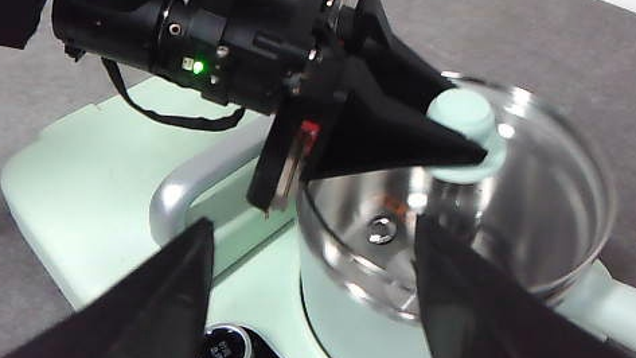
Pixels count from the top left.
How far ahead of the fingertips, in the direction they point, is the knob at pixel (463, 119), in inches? About 6.1 in, forward only.
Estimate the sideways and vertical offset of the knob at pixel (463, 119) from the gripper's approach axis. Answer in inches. Shift 2.8 in to the right and 1.7 in down.
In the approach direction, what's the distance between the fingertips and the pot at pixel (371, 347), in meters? Estimated 0.130 m.
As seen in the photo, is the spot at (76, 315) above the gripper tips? No.
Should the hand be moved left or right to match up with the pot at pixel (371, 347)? right
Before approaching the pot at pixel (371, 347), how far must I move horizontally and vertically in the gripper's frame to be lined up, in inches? To line the gripper up with the pot at pixel (371, 347) in its own frame, it should move 1.1 in to the right and 6.1 in down.
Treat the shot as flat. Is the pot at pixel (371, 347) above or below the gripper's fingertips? The pot at pixel (371, 347) appears below the gripper's fingertips in the shot.
